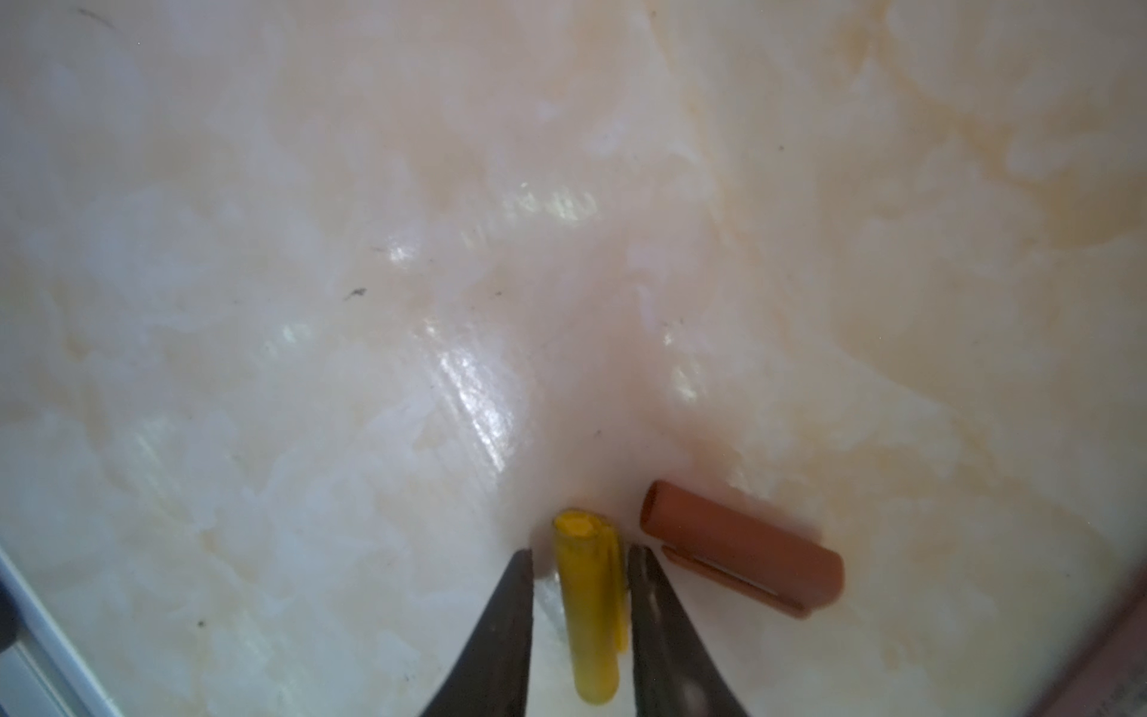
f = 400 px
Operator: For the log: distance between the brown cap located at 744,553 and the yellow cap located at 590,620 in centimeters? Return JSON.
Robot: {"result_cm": 3.8}
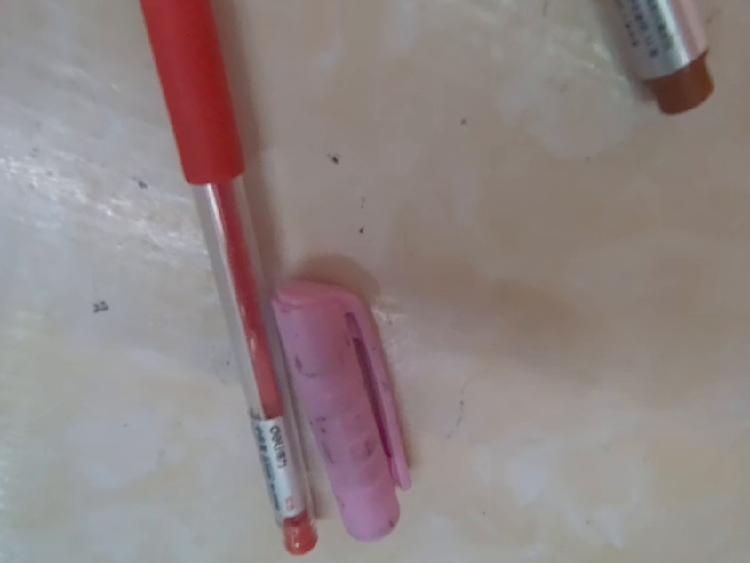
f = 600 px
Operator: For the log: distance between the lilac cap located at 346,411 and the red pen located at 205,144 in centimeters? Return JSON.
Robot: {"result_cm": 5.5}
